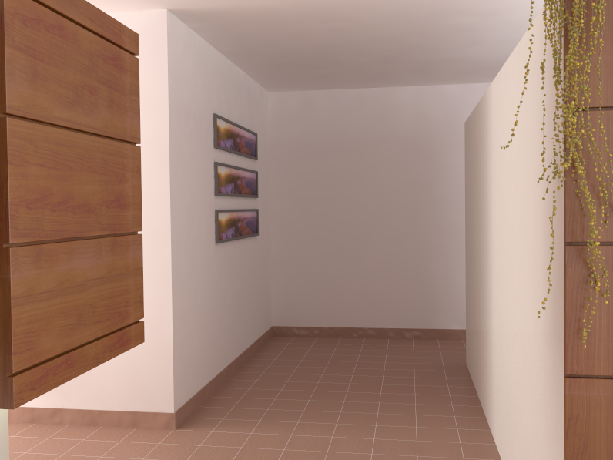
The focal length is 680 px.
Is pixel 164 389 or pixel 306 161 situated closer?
pixel 164 389

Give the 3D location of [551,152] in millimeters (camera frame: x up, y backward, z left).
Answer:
(254, -2252, -801)

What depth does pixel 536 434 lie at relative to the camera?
258 centimetres

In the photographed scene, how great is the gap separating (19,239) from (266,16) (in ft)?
9.16

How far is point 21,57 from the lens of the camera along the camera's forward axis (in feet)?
5.97

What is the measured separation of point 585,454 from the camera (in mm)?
2084

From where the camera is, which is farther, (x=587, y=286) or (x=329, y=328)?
(x=329, y=328)

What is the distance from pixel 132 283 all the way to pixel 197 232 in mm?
2022

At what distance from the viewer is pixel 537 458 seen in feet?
8.42

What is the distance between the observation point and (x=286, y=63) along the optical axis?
5.58m

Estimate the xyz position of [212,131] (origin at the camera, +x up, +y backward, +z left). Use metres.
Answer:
(0.71, -4.92, 0.68)

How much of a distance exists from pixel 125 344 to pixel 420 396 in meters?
2.79

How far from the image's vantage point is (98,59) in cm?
228

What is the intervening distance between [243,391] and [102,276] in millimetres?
2809

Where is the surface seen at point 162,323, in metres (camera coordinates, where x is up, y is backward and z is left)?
(-0.56, -4.07, 0.86)

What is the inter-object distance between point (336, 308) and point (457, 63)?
2.68 metres

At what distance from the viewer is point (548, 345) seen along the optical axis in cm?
233

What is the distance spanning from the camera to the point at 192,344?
4447mm

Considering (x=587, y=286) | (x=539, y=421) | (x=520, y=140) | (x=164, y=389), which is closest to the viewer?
(x=587, y=286)

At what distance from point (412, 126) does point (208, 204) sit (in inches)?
108

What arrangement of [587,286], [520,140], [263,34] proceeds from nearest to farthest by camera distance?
[587,286], [520,140], [263,34]

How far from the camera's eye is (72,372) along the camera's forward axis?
82.3 inches

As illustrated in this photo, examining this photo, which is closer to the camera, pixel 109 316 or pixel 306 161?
pixel 109 316
